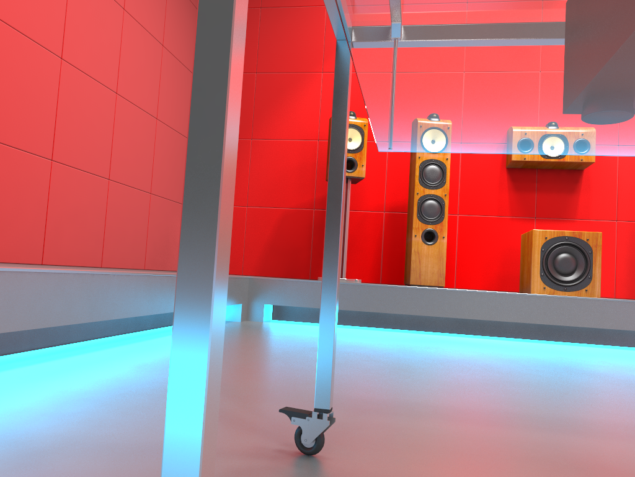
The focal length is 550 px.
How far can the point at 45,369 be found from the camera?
138 cm

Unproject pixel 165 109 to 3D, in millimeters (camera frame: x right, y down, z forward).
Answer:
(-1039, -882, 3769)

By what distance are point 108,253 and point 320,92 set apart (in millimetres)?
1863

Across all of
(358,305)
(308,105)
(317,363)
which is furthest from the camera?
(308,105)

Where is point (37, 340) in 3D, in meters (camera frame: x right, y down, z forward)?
(-0.86, 0.31, 1.70)

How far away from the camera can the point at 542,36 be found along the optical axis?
438mm

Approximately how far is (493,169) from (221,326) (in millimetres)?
3644

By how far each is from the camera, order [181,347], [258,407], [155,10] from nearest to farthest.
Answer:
[181,347], [258,407], [155,10]

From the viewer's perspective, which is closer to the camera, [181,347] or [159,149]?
[181,347]

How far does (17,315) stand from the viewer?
1.32 metres

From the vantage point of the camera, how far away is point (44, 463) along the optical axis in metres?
0.75

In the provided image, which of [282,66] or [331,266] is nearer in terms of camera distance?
[331,266]

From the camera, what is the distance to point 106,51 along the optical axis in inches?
119

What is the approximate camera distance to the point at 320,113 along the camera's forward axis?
3970mm

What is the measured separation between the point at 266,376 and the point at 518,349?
57.5 inches

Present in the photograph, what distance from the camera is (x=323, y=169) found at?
12.9 feet

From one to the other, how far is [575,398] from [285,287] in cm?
188

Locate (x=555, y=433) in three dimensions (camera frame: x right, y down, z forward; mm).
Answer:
(464, 378, 1069)

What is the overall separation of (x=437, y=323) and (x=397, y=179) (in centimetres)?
114

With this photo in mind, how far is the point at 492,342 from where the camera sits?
9.02ft

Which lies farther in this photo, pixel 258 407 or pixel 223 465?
pixel 258 407

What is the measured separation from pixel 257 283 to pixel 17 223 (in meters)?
1.25

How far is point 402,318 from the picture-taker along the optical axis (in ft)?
10.4
